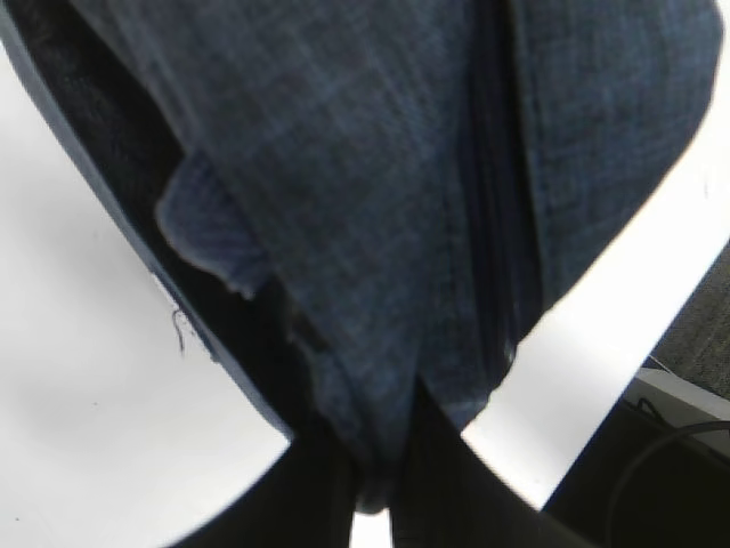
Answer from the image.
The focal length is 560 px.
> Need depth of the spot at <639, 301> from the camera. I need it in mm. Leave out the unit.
248
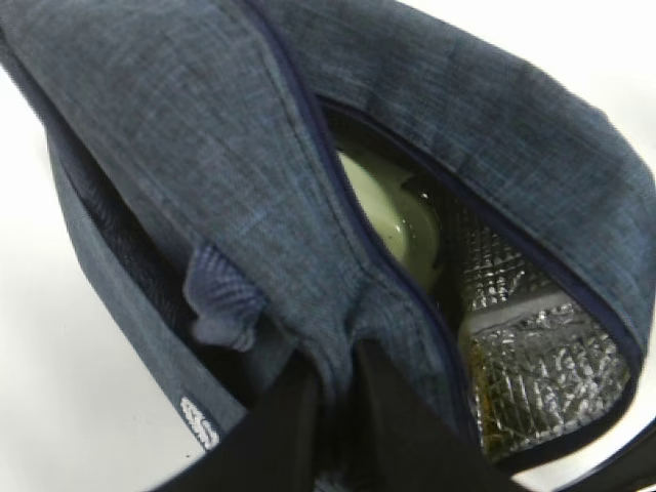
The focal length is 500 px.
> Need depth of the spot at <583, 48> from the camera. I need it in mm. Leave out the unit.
398
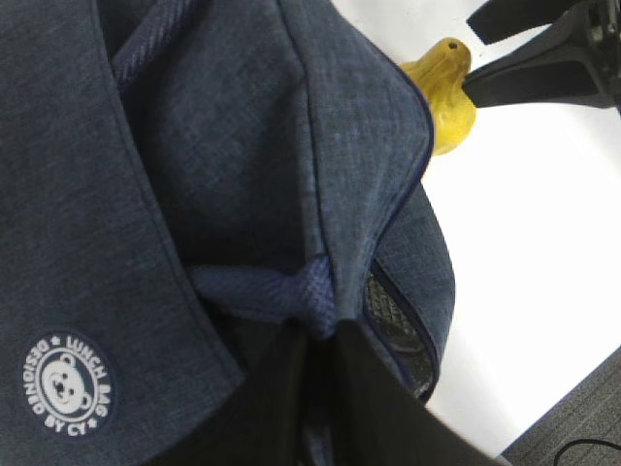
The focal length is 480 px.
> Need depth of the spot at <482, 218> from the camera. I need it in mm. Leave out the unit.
379
